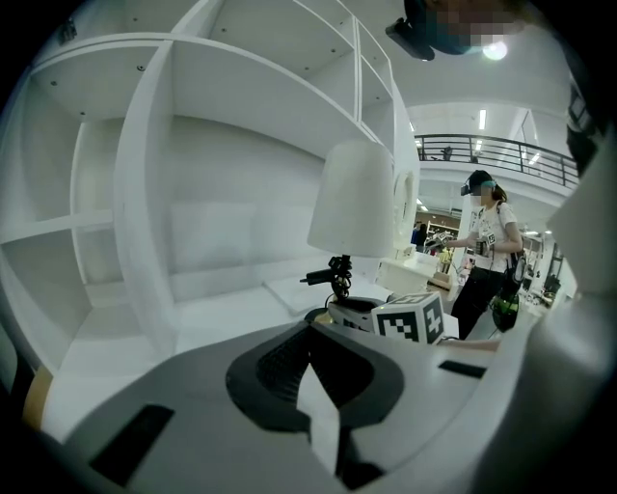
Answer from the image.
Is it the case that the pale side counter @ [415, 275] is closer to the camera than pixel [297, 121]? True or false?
false
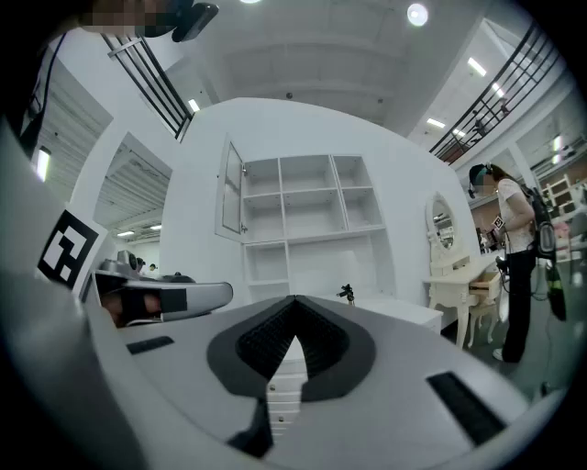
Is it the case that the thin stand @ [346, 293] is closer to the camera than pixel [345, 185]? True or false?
true
